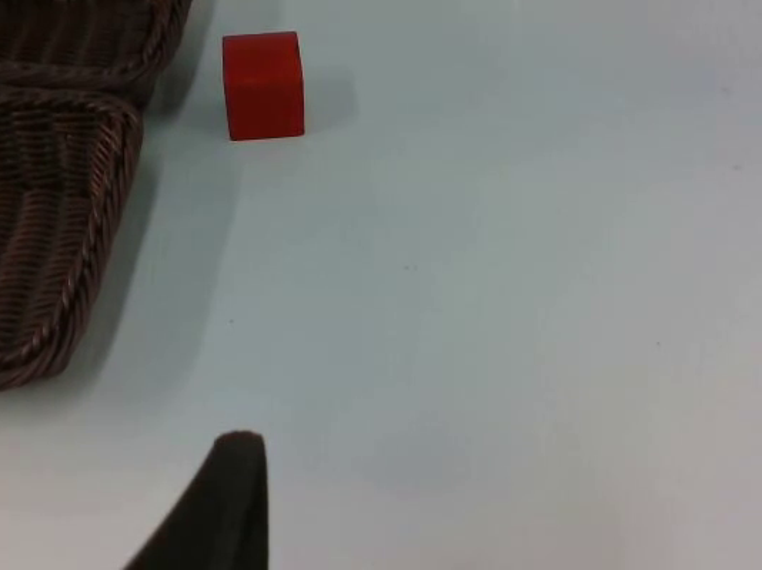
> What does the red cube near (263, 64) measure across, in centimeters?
5
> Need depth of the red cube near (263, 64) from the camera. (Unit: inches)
21
